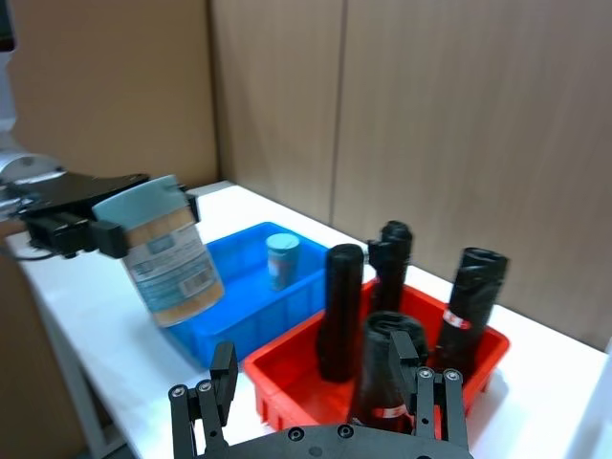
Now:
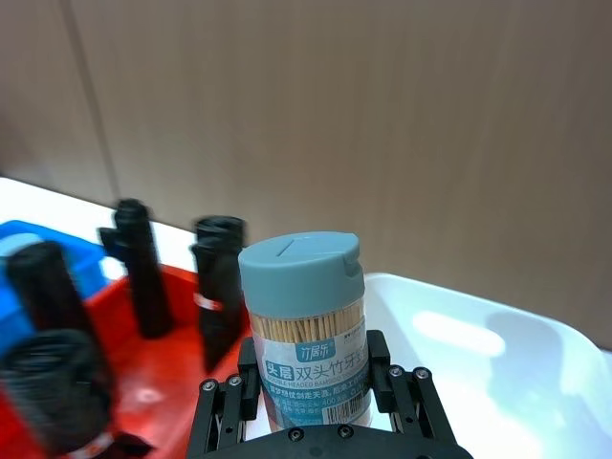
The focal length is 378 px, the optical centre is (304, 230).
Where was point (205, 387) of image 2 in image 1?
on the gripper
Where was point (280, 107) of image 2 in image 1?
[526, 160]
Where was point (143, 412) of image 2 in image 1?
hidden
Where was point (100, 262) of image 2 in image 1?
hidden
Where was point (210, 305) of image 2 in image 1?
[460, 324]
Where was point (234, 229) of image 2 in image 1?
[501, 262]
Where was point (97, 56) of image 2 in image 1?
[353, 101]
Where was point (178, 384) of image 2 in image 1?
hidden
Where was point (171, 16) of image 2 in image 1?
[435, 75]
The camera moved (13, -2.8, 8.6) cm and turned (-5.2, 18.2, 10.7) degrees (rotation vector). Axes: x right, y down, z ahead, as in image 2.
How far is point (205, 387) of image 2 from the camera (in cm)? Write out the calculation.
Same point in image 1: it moves with the camera, so can't triangulate
Depth ~ 13.9 cm
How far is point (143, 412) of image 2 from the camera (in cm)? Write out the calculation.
Same point in image 1: hidden, so can't triangulate
Depth ~ 35.1 cm
